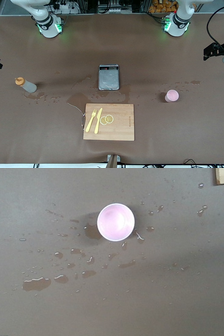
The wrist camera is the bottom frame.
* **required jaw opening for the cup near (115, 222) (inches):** 3.1
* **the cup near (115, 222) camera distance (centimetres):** 52.0
